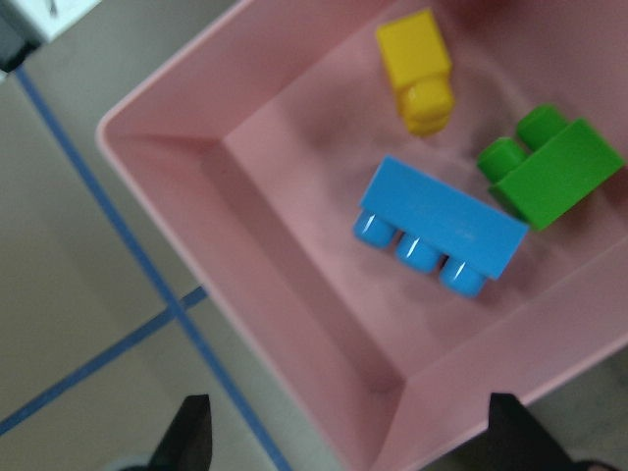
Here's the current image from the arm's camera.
the blue block @ <442, 221> horizontal side vs hand: right
sideways alignment to the green block @ <540, 185>: right by 12 cm
measured fingertip distance to the yellow block @ <415, 56>: 19 cm
vertical error from the tool axis to the green block @ <540, 185>, wrist view: up by 8 cm
the green block @ <540, 185> z distance from camera: 27 cm
the blue block @ <442, 221> camera depth: 28 cm
